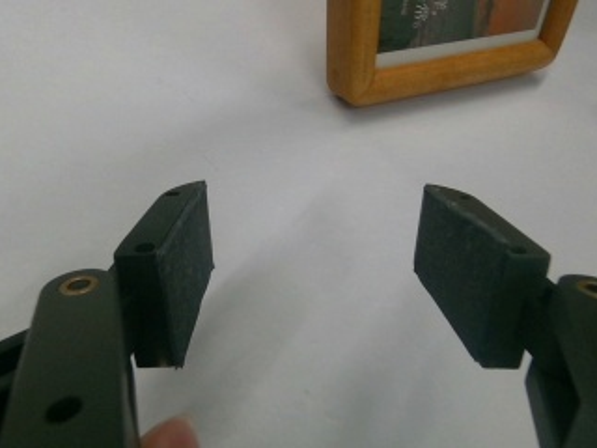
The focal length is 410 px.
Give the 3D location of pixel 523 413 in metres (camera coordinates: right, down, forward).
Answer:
(0.069, 0.059, 0.126)

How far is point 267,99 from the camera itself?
0.176 m

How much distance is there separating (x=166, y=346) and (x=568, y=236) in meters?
0.161

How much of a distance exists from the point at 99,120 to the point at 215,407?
11.6cm

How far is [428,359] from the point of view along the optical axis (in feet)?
0.427

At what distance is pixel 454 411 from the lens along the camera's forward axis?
12.3cm

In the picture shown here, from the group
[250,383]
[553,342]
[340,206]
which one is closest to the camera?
[553,342]

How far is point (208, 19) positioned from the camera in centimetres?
19.5

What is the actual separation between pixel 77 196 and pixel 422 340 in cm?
12.7

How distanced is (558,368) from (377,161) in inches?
4.46

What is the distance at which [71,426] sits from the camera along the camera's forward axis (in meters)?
0.045

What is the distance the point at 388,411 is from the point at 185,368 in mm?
61

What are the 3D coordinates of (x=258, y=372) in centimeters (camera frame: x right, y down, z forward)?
(-1.2, 4.4, 11.9)

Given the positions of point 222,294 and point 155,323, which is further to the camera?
point 222,294

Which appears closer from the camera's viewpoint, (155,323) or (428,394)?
(155,323)

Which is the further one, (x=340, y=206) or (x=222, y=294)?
(x=340, y=206)

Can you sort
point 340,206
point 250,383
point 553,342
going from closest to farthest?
1. point 553,342
2. point 250,383
3. point 340,206

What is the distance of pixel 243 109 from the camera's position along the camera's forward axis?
171 mm

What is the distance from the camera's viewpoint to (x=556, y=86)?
0.211m

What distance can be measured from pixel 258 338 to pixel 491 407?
7.5 cm

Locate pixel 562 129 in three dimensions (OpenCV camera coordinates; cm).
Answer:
(12.6, -4.5, 19.6)

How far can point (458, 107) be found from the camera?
19.3 centimetres

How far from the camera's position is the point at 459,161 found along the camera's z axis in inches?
6.92
